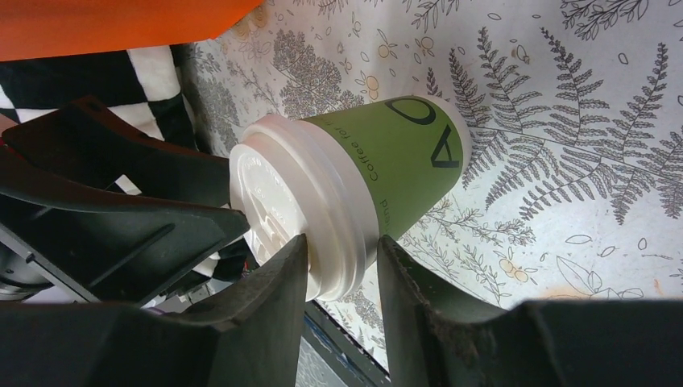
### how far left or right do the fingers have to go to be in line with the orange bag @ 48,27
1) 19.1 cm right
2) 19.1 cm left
2

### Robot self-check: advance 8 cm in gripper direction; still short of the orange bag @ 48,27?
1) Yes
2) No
1

